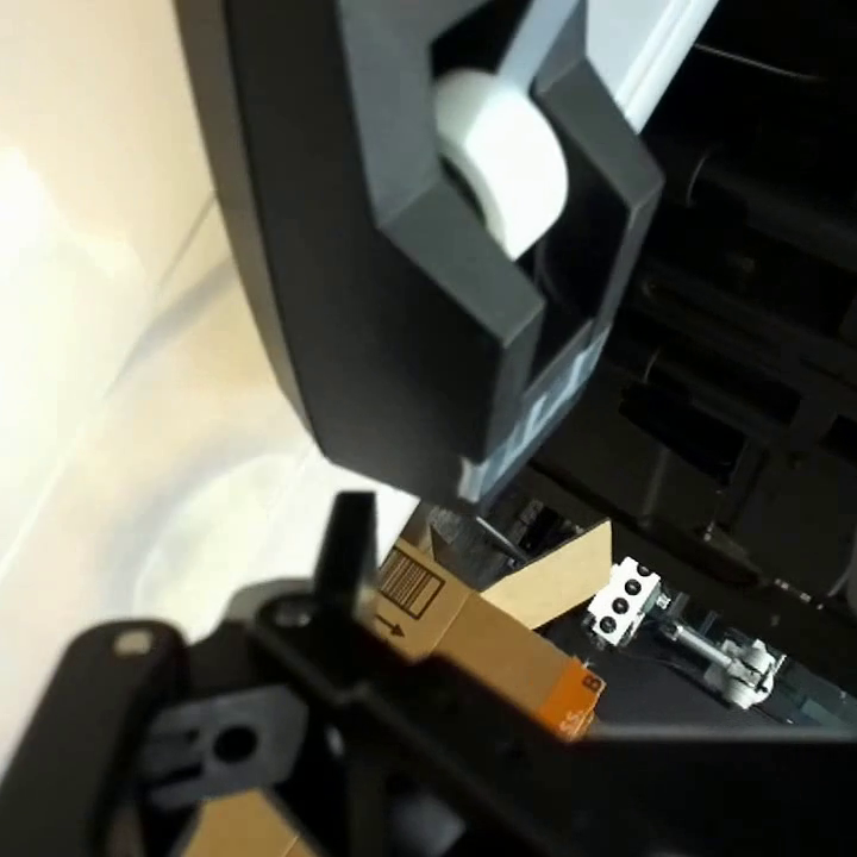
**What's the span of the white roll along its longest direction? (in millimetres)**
35

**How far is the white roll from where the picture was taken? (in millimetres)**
153

